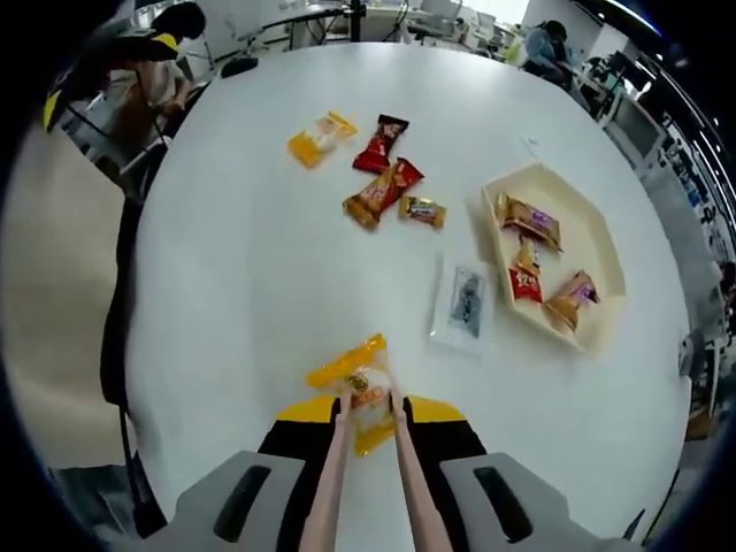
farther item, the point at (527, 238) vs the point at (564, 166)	point at (564, 166)
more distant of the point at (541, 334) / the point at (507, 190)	point at (507, 190)
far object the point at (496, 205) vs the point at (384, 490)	point at (496, 205)
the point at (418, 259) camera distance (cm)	19.9
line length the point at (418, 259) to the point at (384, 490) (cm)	19.2
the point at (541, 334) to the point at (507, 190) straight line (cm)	15.2
